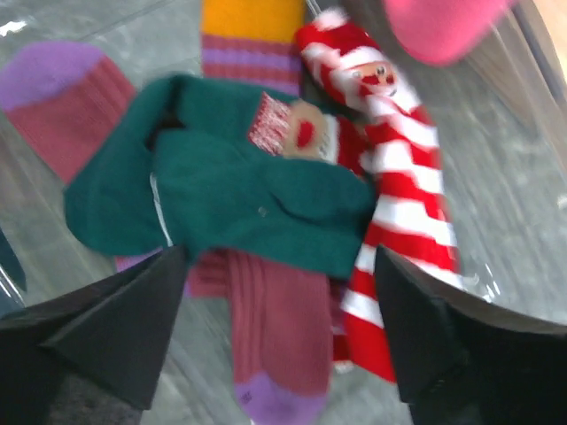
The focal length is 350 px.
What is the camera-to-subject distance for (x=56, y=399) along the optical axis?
70 millimetres

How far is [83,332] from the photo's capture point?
0.254 ft

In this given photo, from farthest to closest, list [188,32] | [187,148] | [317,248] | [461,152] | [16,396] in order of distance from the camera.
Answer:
1. [461,152]
2. [188,32]
3. [317,248]
4. [187,148]
5. [16,396]

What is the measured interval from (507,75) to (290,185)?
22.3 cm

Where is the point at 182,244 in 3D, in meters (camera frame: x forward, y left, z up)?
(0.146, 0.045, -0.014)

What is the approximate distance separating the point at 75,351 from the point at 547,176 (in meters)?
0.37

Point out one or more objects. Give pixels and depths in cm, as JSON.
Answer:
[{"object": "socks", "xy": [222, 186], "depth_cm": 15.6}]

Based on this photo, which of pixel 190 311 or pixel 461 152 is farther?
pixel 461 152

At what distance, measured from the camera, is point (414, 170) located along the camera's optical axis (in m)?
0.19

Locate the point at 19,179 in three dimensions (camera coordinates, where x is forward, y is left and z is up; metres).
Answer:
(0.223, 0.175, 0.021)

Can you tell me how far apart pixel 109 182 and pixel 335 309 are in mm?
161

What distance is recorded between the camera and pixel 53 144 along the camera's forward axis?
0.714 feet

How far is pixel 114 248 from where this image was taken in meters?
0.21

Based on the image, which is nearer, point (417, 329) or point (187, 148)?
point (417, 329)

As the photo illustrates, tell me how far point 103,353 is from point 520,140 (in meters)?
0.34

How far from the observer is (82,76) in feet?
0.70

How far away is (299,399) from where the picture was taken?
231mm

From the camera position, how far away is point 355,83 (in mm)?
222
